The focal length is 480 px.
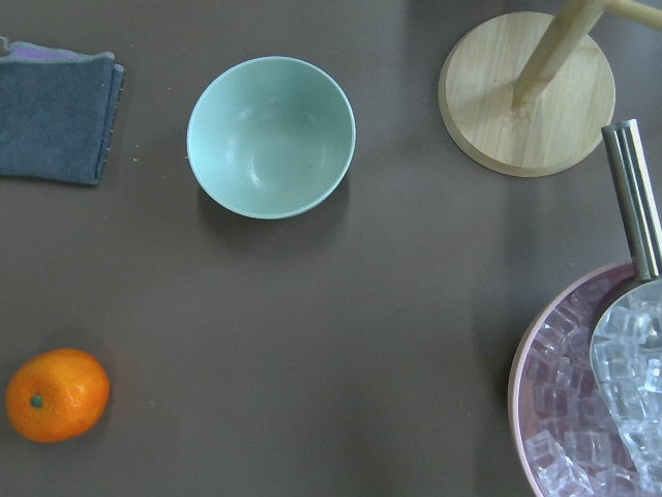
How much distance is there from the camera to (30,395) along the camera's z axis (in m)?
0.361

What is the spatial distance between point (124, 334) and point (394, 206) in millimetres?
261

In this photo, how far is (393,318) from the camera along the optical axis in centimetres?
40.3

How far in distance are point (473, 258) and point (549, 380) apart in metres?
0.111

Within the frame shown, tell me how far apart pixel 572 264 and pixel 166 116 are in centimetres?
38.5

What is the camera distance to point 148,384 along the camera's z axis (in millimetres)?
410

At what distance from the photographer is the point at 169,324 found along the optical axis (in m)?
0.416

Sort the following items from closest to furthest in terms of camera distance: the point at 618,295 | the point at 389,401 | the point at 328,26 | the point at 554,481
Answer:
1. the point at 618,295
2. the point at 554,481
3. the point at 389,401
4. the point at 328,26

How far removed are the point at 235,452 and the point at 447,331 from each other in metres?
0.202

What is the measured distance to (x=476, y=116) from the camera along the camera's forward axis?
41.4 centimetres

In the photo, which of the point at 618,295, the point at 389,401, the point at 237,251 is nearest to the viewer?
the point at 618,295

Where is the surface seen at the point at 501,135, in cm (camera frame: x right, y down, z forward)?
(14.5, -9.6, 41.0)

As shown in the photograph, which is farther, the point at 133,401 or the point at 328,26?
the point at 328,26

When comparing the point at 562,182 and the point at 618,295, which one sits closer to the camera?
the point at 618,295

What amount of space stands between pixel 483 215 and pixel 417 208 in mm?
57

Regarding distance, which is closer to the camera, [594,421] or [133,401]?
[594,421]

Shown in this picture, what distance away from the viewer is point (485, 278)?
1.322 ft

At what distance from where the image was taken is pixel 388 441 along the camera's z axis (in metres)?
0.388

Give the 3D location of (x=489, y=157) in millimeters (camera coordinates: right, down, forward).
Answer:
(135, -76, 409)

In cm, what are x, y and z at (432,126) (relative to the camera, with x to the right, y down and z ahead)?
(9.0, -10.7, 42.8)

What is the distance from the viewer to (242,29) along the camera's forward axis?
0.456 meters

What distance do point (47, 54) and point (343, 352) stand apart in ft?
1.306

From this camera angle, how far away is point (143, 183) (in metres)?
0.439
